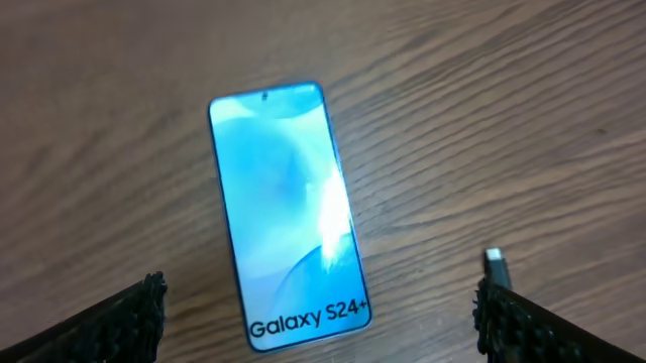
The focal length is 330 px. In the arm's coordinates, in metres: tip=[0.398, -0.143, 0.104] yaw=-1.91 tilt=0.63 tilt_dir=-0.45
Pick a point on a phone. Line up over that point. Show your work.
Phone: pixel (293, 237)
Spot straight below the gripper: (307, 266)
Error right in the image ≈ -0.009 m
Error up in the image ≈ 0.017 m
Image right, in the arm's axes = (cos(yaw), sin(yaw)) = (cos(-1.91), sin(-1.91)) = (-0.333, -0.943)
Image up, in the arm's axes = (-sin(yaw), cos(yaw)) = (0.943, -0.333)
Move = error right · image right + error up · image up = -0.009 · (-0.333, -0.943) + 0.017 · (0.943, -0.333) = (0.019, 0.003) m
Target = tip + move = (0.398, -0.143) + (0.019, 0.003) = (0.417, -0.140) m
Length of the move = √(0.019² + 0.003²) = 0.019 m
Lined up to begin with (within 0.02 m)? 0.019 < 0.02, so yes
